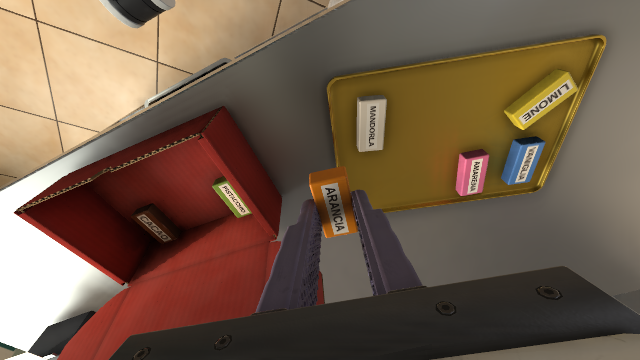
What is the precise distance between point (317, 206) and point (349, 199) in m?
0.03

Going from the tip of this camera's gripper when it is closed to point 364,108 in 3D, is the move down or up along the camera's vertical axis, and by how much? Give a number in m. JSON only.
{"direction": "up", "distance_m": 0.095}

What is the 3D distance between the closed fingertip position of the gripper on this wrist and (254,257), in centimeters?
12.9

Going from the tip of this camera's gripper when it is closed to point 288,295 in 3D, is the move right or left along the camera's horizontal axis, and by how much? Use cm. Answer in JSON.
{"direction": "left", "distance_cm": 2.5}

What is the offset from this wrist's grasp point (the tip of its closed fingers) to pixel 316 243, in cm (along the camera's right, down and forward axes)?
(-1.5, 1.7, -4.4)

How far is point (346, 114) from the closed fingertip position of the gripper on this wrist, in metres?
0.12

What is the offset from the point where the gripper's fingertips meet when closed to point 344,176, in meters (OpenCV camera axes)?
(0.004, -0.025, -0.025)

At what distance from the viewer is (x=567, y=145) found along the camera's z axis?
320 mm

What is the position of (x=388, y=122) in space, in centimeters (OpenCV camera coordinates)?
(7.7, -6.4, 28.8)

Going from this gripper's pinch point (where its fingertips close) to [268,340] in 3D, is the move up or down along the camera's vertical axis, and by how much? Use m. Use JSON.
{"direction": "down", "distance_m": 0.018}

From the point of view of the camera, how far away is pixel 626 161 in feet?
1.11

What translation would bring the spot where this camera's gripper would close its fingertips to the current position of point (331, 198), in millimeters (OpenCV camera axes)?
(-4, -9, -16)

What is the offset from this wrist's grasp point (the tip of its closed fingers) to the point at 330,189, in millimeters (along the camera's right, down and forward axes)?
(-5, -16, -21)

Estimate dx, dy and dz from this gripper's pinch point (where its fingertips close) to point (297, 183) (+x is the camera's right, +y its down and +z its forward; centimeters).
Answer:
(-4.2, -1.8, 12.8)

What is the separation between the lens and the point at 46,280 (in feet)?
1.39

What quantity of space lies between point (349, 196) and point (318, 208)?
25 mm

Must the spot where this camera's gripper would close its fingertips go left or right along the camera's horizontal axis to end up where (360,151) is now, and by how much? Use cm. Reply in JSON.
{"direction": "right", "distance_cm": 3.3}

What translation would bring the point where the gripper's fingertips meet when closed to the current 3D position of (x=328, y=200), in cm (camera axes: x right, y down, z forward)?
(-0.7, -0.8, -1.5)

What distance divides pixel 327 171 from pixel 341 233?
5.6 cm

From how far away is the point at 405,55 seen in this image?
25.2 cm
